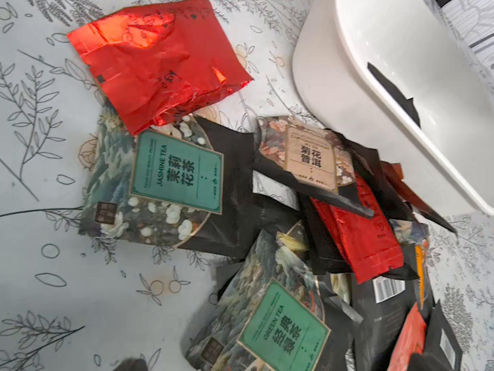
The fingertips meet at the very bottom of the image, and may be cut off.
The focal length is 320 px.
Up/down (gripper camera) from the gripper's centerline to the white storage box at 401,53 - Up
the green-labelled sachet at 284,332 fingertip range - 3.3 inches
the white storage box at 401,53 L/R of the fingertips - Right
